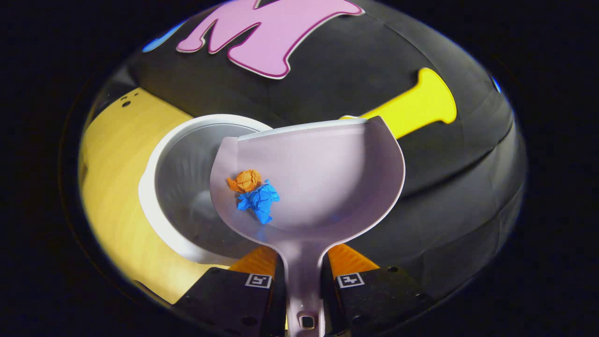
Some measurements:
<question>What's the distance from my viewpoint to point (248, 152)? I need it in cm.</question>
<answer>19.1 cm.</answer>
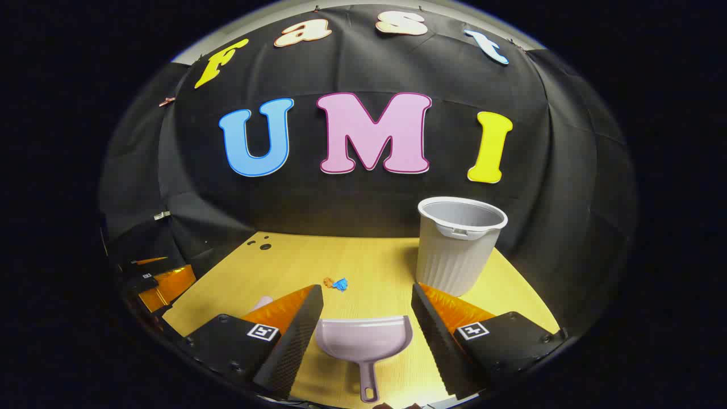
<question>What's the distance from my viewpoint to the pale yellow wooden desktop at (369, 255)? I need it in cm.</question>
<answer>64.4 cm.</answer>
